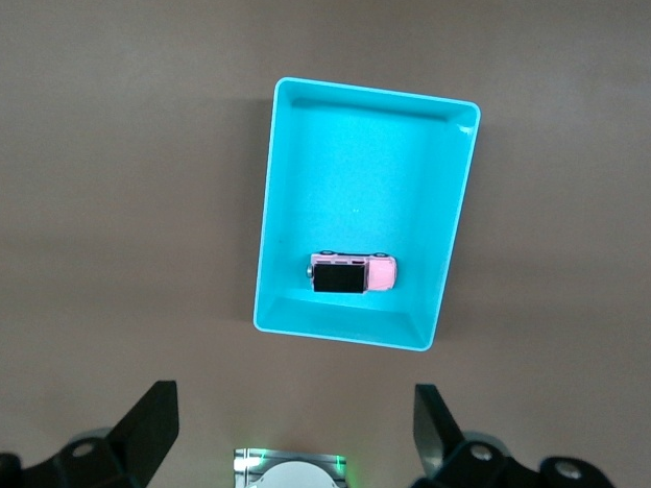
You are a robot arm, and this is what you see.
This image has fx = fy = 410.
Query: Between the point at (578, 48) and the point at (184, 361), what's closest to the camera? Use a full sentence.
Result: The nearer to the camera, of the point at (578, 48) and the point at (184, 361), is the point at (578, 48).
Query: The point at (396, 228) from the point at (500, 165), distance? Use a full sentence.
Result: A string stretched from the point at (396, 228) to the point at (500, 165) would measure 16.7 cm.
Query: Camera distance of the point at (396, 228)? Use a full sentence.
Result: In this image, the depth of the point at (396, 228) is roughly 57.8 cm.
Query: depth from camera for the point at (167, 84)
Use a full sentence.
Result: The distance from the camera to the point at (167, 84) is 54.7 cm.
Query: Quick one: how much further out is the point at (2, 303) than the point at (447, 184)? Use a full sentence.
Result: The additional distance from the camera to the point at (2, 303), beyond the point at (447, 184), is 11.6 cm.
